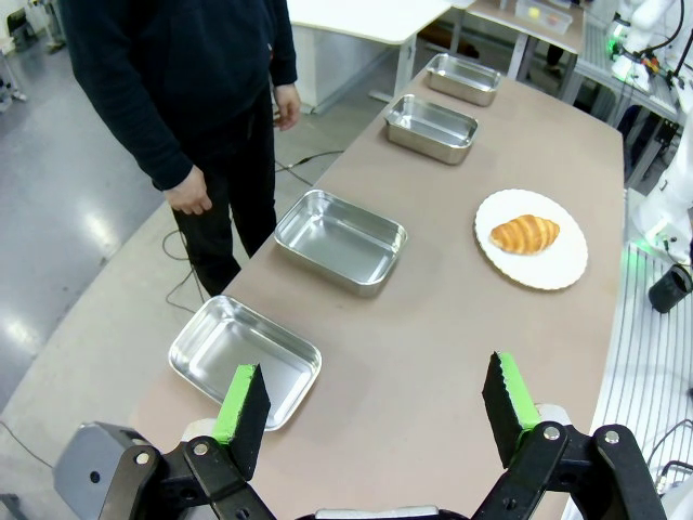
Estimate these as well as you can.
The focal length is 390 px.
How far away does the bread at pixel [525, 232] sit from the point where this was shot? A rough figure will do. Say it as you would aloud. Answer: sixty-two centimetres
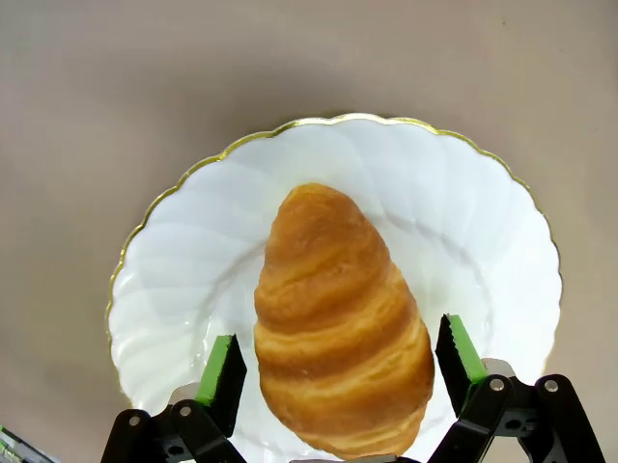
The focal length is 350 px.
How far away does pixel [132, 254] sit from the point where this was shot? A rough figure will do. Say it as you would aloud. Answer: twelve centimetres
